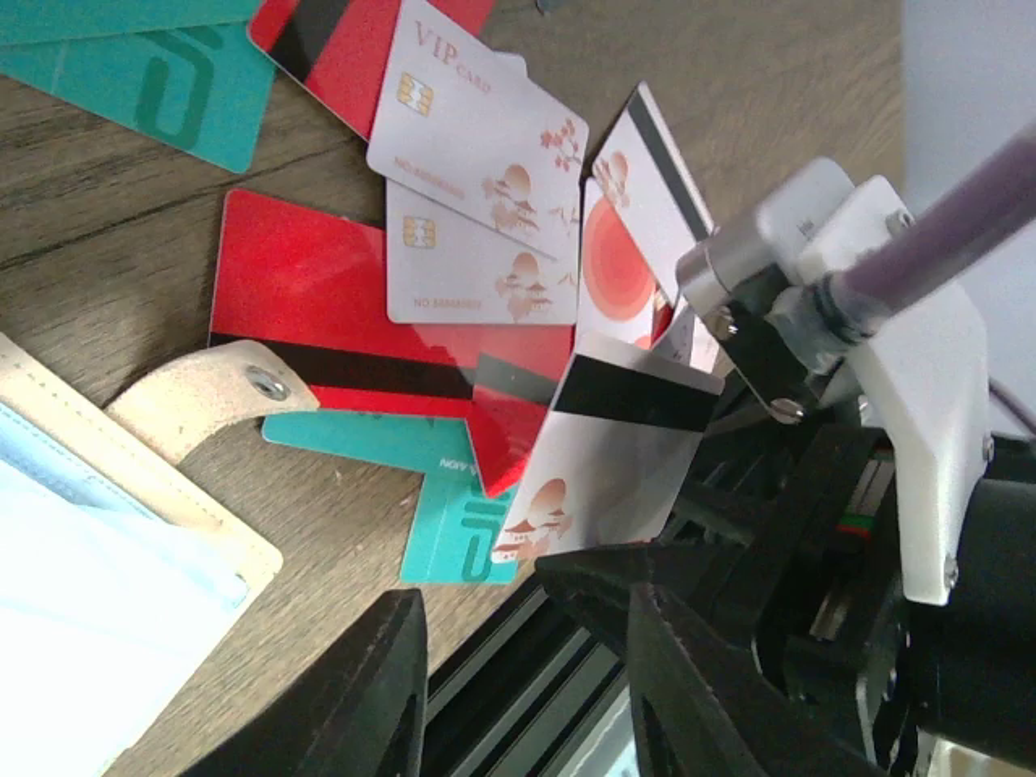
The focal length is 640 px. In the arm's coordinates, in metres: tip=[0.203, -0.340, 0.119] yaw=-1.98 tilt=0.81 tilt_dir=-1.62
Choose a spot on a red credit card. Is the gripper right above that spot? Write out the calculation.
Red credit card: at (332, 44)
Spot straight below the gripper: (245, 471)
Gap right in the picture ≈ 0.032 m
Gap up in the picture ≈ 0.115 m
Picture right, in the arm's axes = (cos(yaw), sin(yaw)) = (cos(-1.98), sin(-1.98)) = (-0.398, -0.917)
Picture up, in the arm's axes = (-sin(yaw), cos(yaw)) = (0.917, -0.398)
Move = gap right × picture right + gap up × picture up = 0.032 × (-0.398, -0.917) + 0.115 × (0.917, -0.398) = (0.093, -0.075) m
New position = tip + move = (0.203, -0.340) + (0.093, -0.075) = (0.296, -0.415) m
Length of the move = √(0.093² + (-0.075)²) = 0.119 m
Lined up (within 0.02 m)? 0.119 ≥ 0.02, so no
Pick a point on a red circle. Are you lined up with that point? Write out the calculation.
Red circle: at (620, 282)
Spot straight below the gripper: (245, 471)
Gap right in the picture ≈ 0.159 m
Gap up in the picture ≈ 0.049 m
Picture right, in the arm's axes = (cos(yaw), sin(yaw)) = (cos(-1.98), sin(-1.98)) = (-0.398, -0.917)
Picture up, in the arm's axes = (-sin(yaw), cos(yaw)) = (0.917, -0.398)
Move = gap right × picture right + gap up × picture up = 0.159 × (-0.398, -0.917) + 0.049 × (0.917, -0.398) = (-0.018, -0.165) m
New position = tip + move = (0.203, -0.340) + (-0.018, -0.165) = (0.185, -0.505) m
Length of the move = √((-0.018)² + (-0.165)²) = 0.166 m
Lined up (within 0.02 m)? 0.166 ≥ 0.02, so no
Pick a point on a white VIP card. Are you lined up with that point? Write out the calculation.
White VIP card: at (470, 133)
Spot straight below the gripper: (245, 471)
Gap right in the picture ≈ 0.077 m
Gap up in the picture ≈ 0.097 m
Picture right, in the arm's axes = (cos(yaw), sin(yaw)) = (cos(-1.98), sin(-1.98)) = (-0.398, -0.917)
Picture up, in the arm's axes = (-sin(yaw), cos(yaw)) = (0.917, -0.398)
Move = gap right × picture right + gap up × picture up = 0.077 × (-0.398, -0.917) + 0.097 × (0.917, -0.398) = (0.058, -0.109) m
New position = tip + move = (0.203, -0.340) + (0.058, -0.109) = (0.261, -0.449) m
Length of the move = √(0.058² + (-0.109)²) = 0.123 m
Lined up (within 0.02 m)? 0.123 ≥ 0.02, so no
